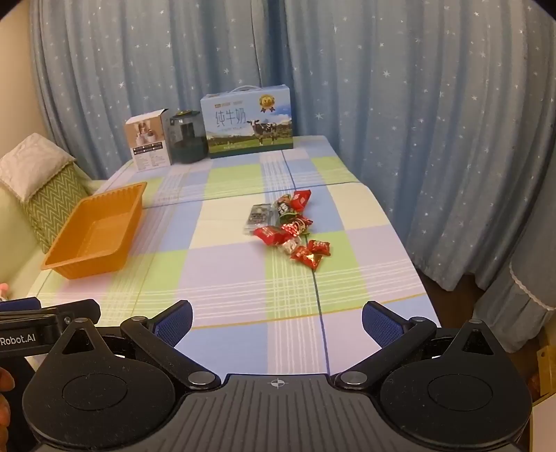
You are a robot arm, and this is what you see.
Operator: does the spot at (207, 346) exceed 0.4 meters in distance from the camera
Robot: No
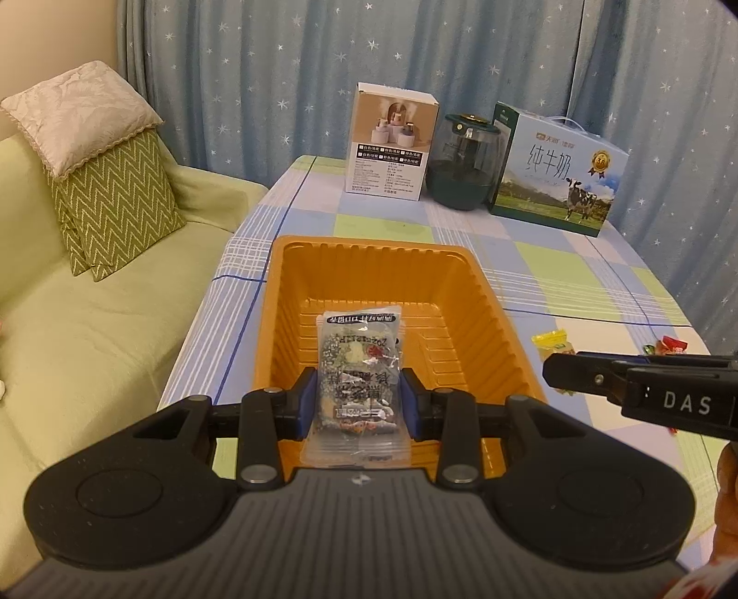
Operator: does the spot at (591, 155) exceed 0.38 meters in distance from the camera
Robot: Yes
